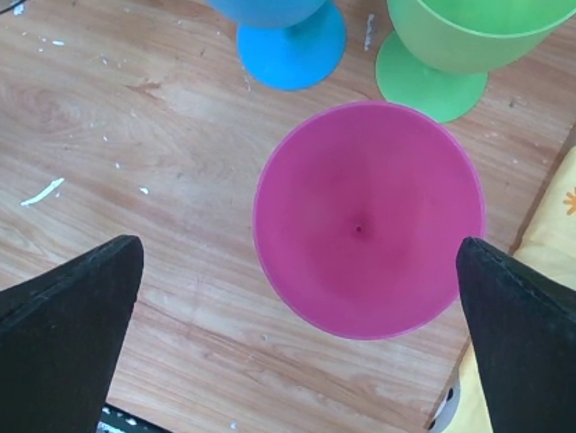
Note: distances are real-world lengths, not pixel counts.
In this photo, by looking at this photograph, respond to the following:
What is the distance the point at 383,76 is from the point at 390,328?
0.21 meters

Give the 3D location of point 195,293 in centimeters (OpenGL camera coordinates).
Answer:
(-6.0, -5.0, -36.3)

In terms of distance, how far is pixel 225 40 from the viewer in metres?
0.37

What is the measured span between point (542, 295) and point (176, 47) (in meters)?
0.33

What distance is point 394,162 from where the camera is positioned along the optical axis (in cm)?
23.0

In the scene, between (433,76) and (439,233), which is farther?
(433,76)

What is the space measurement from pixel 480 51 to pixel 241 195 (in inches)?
7.78

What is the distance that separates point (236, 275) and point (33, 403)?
0.854 ft

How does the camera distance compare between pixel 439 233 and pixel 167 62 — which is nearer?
pixel 439 233

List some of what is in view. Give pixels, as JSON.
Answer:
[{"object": "pink glass", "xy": [368, 216]}]

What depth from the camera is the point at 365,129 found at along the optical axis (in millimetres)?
206

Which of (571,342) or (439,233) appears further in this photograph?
(439,233)

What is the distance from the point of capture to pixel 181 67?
37.2cm

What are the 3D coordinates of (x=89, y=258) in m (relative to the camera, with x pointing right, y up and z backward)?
(-0.046, -0.009, -0.128)

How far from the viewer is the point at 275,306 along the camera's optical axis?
356 mm

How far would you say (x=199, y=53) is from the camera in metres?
0.37

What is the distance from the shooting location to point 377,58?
355mm

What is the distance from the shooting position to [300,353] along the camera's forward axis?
1.159 feet
